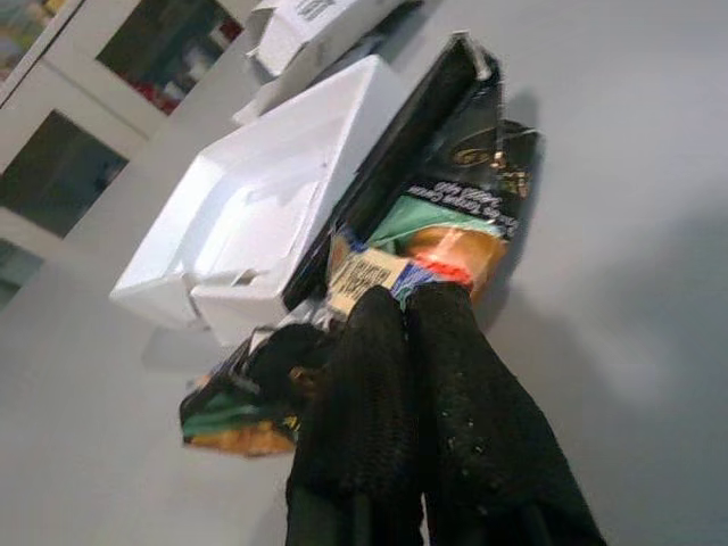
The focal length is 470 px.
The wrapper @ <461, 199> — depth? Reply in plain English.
The distance between the lens and the wrapper @ <461, 199> is 0.118 m.
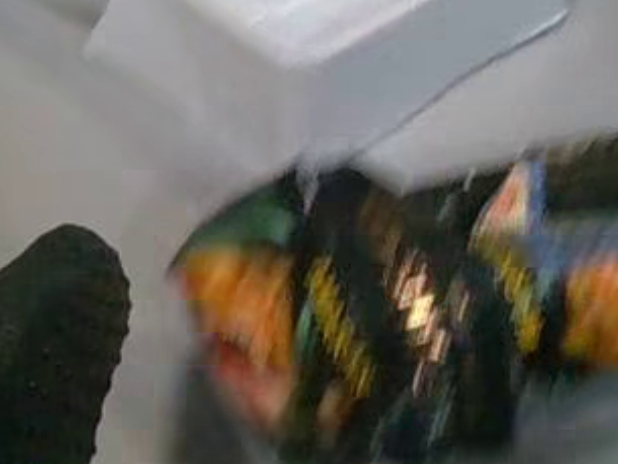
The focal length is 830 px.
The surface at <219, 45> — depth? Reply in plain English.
The distance between the lens and the surface at <219, 45> is 0.172 m.
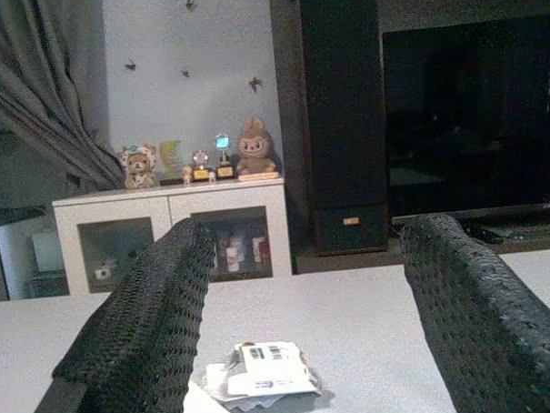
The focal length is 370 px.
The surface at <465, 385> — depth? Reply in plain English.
The distance between the lens and the surface at <465, 385> is 0.070 m.
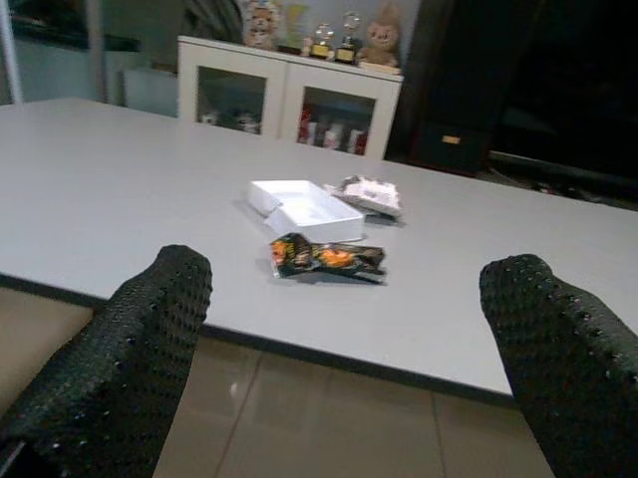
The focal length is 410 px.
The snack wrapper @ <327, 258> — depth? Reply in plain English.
The distance between the lens and the snack wrapper @ <327, 258> is 0.401 m.
